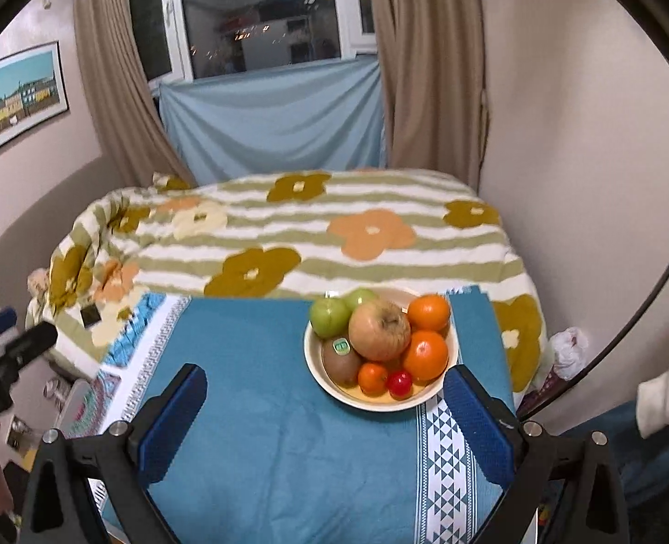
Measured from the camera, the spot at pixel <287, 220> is 101.0 centimeters away.
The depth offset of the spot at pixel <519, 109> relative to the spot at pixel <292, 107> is -54.4 centimeters.
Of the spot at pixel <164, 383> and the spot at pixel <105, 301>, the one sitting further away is the spot at pixel <105, 301>.
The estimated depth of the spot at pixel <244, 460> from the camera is 26.4 centimeters.
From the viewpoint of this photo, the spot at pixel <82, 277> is 76.7 centimeters away.
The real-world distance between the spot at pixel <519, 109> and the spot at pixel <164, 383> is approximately 136.8 centimeters.
